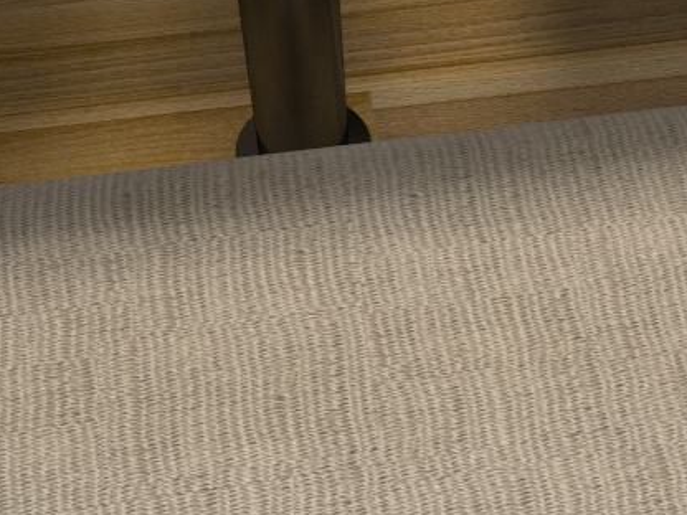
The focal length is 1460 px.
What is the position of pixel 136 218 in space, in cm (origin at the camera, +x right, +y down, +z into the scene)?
(-13, -3, 94)

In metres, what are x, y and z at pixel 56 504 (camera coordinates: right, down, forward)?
(-0.16, 0.14, 0.87)

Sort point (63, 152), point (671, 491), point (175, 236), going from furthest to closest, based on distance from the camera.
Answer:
point (63, 152), point (175, 236), point (671, 491)

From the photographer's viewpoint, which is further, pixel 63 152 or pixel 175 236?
pixel 63 152

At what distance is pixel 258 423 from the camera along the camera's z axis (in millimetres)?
886

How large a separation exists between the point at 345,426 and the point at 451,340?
82mm

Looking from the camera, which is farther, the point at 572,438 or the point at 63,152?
the point at 63,152

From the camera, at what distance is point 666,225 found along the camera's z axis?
928mm

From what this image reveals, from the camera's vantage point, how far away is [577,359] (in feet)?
2.94

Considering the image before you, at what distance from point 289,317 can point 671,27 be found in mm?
968

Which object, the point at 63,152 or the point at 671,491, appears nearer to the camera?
the point at 671,491

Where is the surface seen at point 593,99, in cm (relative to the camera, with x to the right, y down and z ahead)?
(29, -18, 166)

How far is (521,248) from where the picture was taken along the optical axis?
92cm

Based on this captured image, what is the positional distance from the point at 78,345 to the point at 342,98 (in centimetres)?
69

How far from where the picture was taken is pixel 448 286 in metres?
0.92

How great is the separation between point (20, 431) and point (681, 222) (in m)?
0.42

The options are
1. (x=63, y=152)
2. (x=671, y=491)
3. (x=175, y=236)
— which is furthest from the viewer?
(x=63, y=152)

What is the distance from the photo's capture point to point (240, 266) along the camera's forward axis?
92 cm

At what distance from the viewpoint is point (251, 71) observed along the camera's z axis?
1491mm

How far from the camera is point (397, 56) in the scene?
1713 mm

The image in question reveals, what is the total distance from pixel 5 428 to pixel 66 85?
2.89 feet

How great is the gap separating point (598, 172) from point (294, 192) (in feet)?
0.65

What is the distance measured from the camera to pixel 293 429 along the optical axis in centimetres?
88
